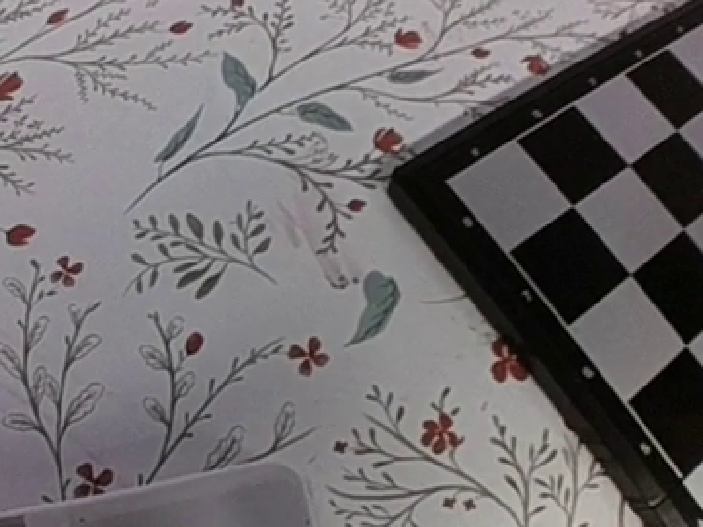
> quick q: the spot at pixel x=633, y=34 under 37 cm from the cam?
Yes.
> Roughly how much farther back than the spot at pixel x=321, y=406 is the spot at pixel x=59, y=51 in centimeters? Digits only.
5.2
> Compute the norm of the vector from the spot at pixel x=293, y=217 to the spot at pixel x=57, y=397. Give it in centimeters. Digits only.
10.4
